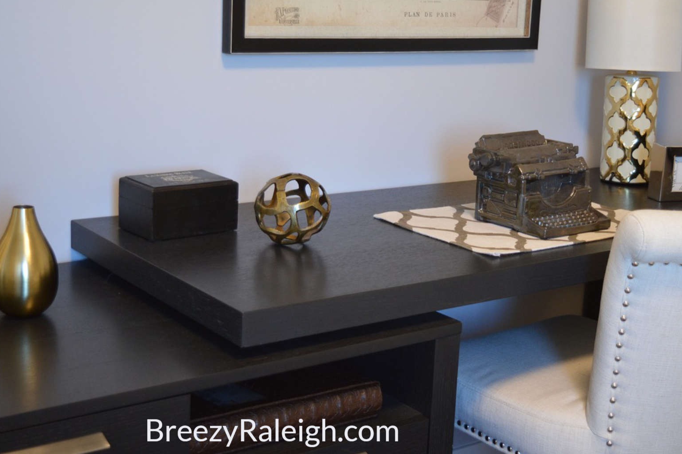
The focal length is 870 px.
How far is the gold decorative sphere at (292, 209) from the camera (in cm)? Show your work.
Edges: (253, 209), (331, 209)
Physical size ~ 12.5 cm
Apparent size = 331 - 253 = 78 px
Depth = focal length * physical size / apparent size = 870 * 12.5 / 78 = 139.4 cm
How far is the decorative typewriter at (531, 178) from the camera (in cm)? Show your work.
Edges: (476, 218), (608, 218)
Physical size ~ 24.4 cm
Apparent size = 608 - 476 = 132 px
Depth = focal length * physical size / apparent size = 870 * 24.4 / 132 = 160.8 cm
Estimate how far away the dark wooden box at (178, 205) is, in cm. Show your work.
Edges: (118, 210), (238, 199)
Physical size ~ 19.8 cm
Apparent size = sqrt((238 - 118)**2 + (210 - 199)**2) = 121 px
Depth = focal length * physical size / apparent size = 870 * 19.8 / 121 = 142.4 cm
